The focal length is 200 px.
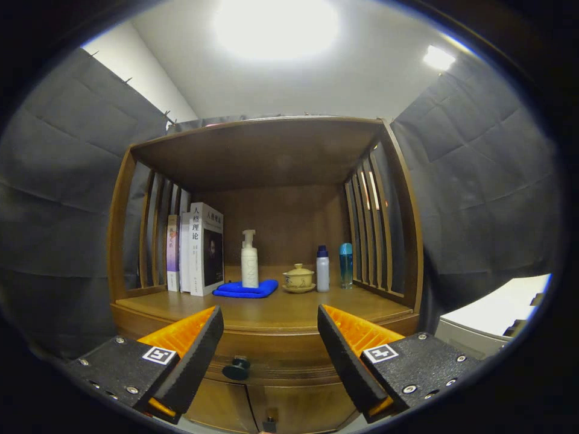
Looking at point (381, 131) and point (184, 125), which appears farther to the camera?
point (184, 125)

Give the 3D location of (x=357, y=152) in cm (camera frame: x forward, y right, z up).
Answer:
(41.8, 16.0, 17.2)

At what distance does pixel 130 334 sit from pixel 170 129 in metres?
1.547

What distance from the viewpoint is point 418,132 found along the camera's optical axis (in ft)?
3.482

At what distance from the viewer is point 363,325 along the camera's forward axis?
105 millimetres

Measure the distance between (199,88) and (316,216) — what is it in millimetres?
2382

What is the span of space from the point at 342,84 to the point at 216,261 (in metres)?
2.484

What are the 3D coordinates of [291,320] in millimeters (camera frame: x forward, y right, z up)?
(272, 7, -188)

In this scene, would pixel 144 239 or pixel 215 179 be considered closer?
pixel 144 239

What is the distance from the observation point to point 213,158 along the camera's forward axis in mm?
415

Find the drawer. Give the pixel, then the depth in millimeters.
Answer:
[263,355], 209 millimeters

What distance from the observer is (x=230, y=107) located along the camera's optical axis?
2.163m

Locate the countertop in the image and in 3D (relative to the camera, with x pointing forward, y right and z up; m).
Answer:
(275, 311), at (0.322, -0.021, -0.197)

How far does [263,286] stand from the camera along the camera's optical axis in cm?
47.0

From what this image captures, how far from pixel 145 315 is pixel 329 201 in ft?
2.016

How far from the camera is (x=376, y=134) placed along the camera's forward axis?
1.130 ft

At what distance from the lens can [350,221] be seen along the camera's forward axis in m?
0.597

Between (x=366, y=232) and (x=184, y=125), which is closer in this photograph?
(x=366, y=232)

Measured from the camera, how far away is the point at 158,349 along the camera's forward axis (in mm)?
59
